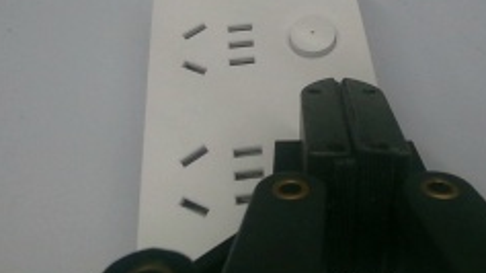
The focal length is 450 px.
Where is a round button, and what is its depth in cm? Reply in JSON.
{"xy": [314, 31], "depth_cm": 13.4}
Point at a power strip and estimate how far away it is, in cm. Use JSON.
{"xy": [259, 33], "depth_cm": 13.6}
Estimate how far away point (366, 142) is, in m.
0.074
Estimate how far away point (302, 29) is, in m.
0.135
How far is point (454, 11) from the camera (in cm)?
18.1
